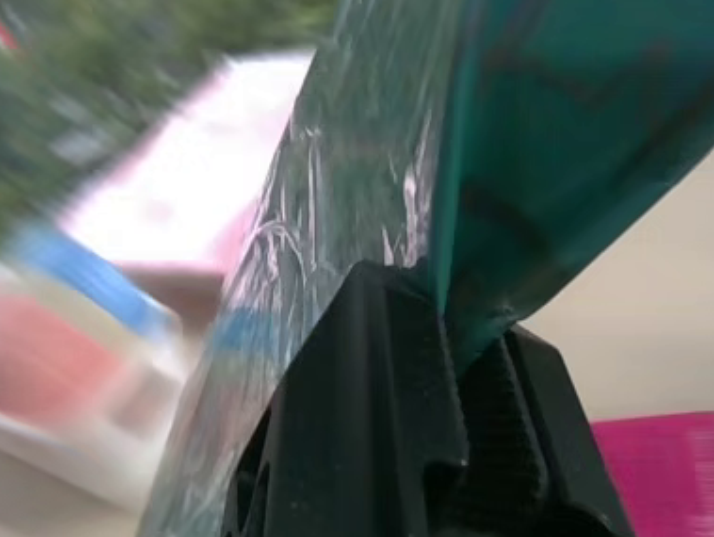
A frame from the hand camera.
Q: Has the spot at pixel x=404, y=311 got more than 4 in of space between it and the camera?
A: No
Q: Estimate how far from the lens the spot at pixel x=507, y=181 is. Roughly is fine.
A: About 7 cm from the camera.
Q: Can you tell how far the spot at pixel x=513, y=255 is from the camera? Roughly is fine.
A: I'd estimate 8 cm.
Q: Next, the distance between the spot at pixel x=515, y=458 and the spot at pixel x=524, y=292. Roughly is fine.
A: That's roughly 2 cm.
